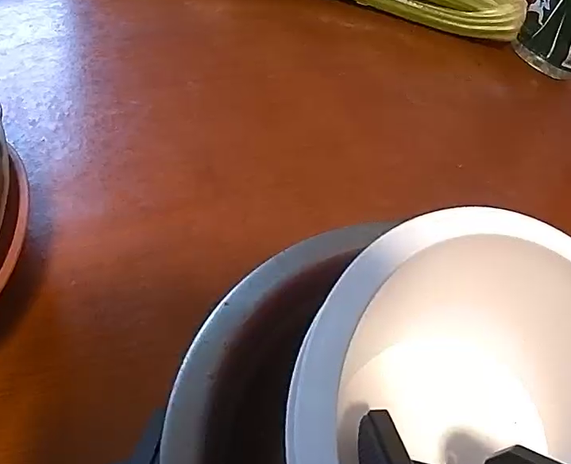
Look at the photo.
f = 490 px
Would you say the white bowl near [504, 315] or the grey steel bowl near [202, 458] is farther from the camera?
The white bowl is further away.

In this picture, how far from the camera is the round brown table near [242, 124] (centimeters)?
23.5 centimeters from the camera.

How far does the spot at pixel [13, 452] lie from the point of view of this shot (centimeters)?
Around 11.8 centimeters.

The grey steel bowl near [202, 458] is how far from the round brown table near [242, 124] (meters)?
I get 0.178 meters.

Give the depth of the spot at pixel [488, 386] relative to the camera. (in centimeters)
13.3 centimeters from the camera.

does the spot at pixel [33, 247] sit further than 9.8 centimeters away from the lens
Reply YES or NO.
YES

